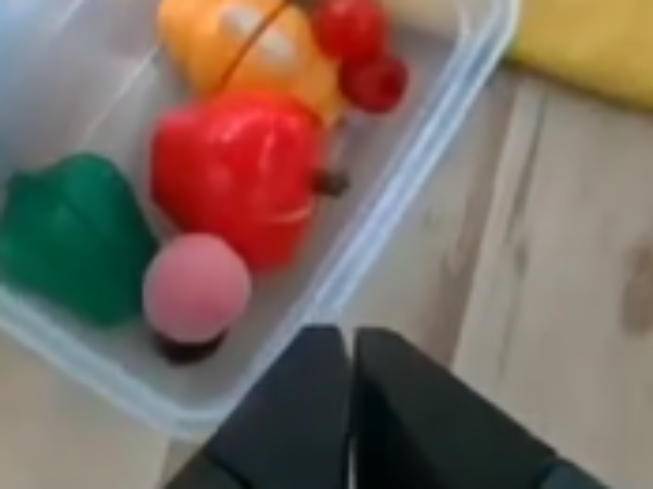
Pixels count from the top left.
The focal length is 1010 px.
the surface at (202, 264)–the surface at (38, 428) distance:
0.086 meters
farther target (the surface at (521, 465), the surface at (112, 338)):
the surface at (112, 338)
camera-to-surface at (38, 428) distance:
0.335 meters
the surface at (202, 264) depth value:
0.307 meters
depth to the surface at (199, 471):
0.072 meters
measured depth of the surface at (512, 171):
0.383 meters
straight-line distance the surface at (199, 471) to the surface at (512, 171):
0.324 meters
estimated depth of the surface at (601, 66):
0.383 meters
